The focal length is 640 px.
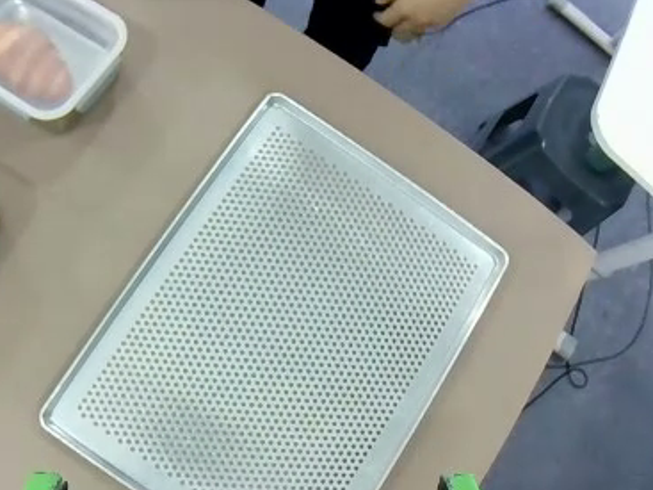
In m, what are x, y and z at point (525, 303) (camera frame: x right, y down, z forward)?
(0.217, 0.060, 0.676)

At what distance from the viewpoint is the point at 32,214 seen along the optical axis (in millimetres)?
582

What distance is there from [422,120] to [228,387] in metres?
0.353

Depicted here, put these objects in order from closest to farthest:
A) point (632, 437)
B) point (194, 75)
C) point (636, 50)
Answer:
point (194, 75) < point (636, 50) < point (632, 437)

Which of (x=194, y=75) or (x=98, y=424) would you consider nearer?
(x=98, y=424)

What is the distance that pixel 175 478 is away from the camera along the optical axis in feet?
1.820

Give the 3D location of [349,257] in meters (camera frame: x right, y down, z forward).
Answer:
(0.023, 0.012, 0.641)

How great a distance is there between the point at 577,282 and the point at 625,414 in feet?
3.922

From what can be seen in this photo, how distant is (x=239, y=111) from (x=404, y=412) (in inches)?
13.65

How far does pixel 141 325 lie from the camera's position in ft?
1.904

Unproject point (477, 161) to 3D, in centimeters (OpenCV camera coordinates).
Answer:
(16.9, -9.4, 70.4)

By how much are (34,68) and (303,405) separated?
434mm

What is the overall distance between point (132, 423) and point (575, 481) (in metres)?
1.419

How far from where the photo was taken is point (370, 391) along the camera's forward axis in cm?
61.4

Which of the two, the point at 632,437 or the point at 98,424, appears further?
the point at 632,437

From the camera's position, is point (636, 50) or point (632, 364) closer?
point (636, 50)

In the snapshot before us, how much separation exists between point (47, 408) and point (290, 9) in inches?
55.31

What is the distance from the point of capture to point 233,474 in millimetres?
567

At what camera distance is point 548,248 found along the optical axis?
2.295ft

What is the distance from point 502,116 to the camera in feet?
5.522

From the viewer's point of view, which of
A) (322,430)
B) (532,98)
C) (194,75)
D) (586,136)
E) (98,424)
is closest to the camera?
(98,424)

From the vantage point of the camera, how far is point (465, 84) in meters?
1.786

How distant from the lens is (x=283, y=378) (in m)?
0.598
